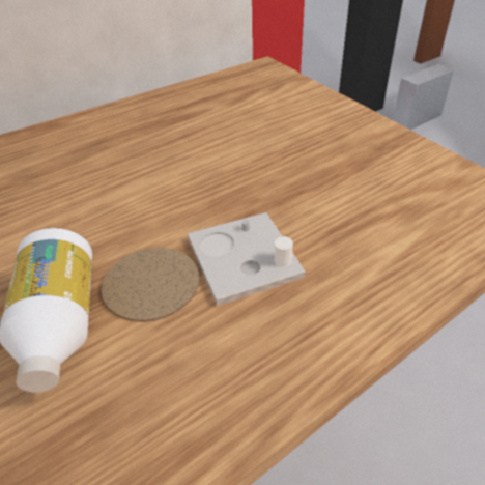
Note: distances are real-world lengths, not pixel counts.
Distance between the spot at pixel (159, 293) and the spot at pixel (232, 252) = 3.5 inches
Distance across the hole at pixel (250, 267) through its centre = 0.9 inches
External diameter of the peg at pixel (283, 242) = 0.7 inches
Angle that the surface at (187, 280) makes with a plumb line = 90°
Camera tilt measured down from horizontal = 44°
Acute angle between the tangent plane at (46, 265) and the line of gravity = 80°
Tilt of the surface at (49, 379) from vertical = 0°
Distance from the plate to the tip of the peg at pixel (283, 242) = 1.0 inches
